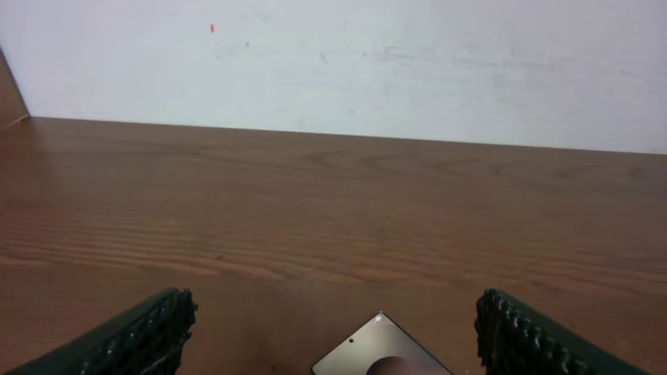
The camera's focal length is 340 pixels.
range to pixel (329, 221): 15.7 inches
camera proximity pixel (479, 91) vs pixel (425, 246): pixel (425, 246)
pixel (327, 126) distance from viewpoint: 24.1 inches
pixel (167, 233) / pixel (425, 246) distance: 11.0 inches
estimated 3D distance, pixel (329, 221) to pixel (479, 91): 14.7 inches
point-to-point distance pixel (327, 126)–pixel (157, 280): 15.4 inches
